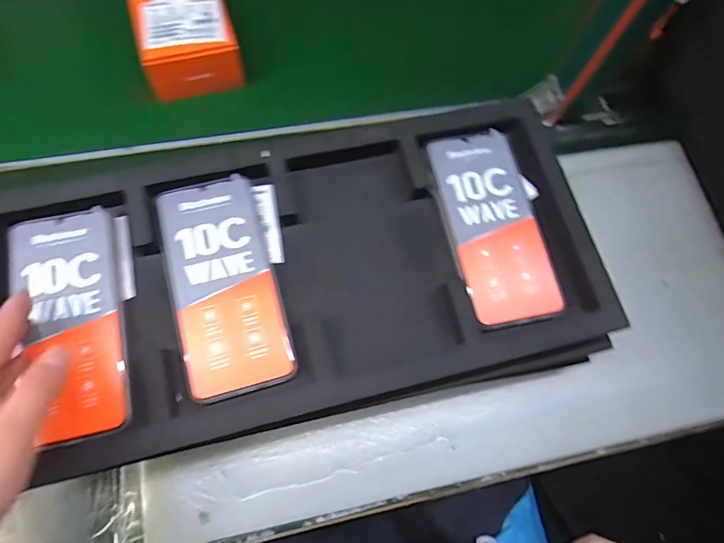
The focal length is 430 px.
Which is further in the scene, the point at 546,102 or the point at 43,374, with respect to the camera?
the point at 546,102

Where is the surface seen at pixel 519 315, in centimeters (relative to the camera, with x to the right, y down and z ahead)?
(12.6, 3.5, 34.9)

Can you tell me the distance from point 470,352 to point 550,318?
0.075 meters

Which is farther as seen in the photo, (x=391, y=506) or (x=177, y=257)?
(x=391, y=506)

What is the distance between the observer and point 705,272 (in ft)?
1.593

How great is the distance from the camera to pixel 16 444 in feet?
0.652

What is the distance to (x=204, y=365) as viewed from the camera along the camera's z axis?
30.6 cm

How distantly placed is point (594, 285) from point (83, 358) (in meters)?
0.397

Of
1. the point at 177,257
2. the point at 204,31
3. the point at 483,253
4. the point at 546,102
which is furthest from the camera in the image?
the point at 546,102

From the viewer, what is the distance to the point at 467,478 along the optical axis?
38.8 cm

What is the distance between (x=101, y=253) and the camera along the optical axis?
32.2 cm

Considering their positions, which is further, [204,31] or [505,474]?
[204,31]

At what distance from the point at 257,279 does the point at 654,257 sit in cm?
44.9

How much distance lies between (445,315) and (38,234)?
32.5 centimetres

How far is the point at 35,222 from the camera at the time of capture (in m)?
0.322

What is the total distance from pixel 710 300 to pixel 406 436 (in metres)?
0.374

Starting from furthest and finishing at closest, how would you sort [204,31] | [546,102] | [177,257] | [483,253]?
[546,102] > [204,31] > [483,253] > [177,257]

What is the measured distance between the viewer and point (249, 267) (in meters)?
0.334

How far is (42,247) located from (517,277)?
0.378 metres

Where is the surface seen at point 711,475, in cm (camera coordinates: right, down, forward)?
(51.6, 30.2, 66.0)

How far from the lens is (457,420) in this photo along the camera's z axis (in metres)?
0.402

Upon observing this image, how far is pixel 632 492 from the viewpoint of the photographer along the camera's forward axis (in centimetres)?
75.1

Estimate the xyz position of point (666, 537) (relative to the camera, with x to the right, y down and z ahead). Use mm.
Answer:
(506, 444, 739)
